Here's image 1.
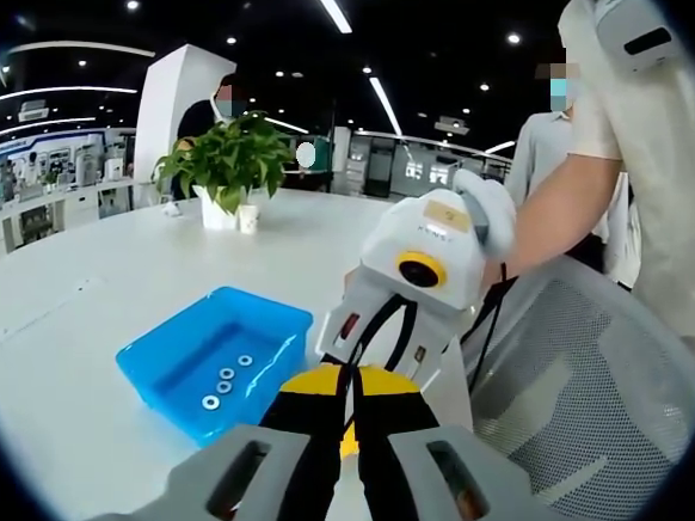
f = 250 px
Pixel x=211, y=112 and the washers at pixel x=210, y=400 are 1.503 m apart.
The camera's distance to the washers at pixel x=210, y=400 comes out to 0.172 m.
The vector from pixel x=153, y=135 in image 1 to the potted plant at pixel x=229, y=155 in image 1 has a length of 2.886 m.
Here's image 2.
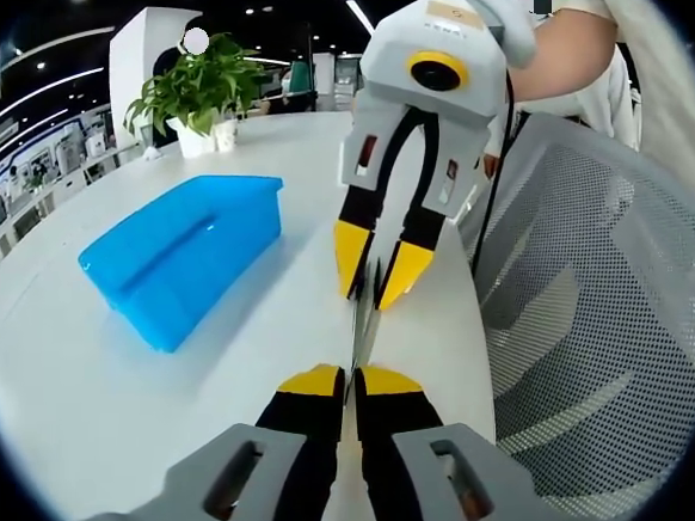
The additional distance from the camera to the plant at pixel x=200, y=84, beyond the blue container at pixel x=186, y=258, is 0.243 m.
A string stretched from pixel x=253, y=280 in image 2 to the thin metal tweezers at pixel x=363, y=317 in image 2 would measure 0.087 m.
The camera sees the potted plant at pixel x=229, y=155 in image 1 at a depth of 0.502 m.
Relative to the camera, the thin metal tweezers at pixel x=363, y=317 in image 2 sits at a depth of 0.157 m.
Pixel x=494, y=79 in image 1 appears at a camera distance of 2.461 m.
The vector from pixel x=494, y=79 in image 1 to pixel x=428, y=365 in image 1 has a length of 4.085 m.
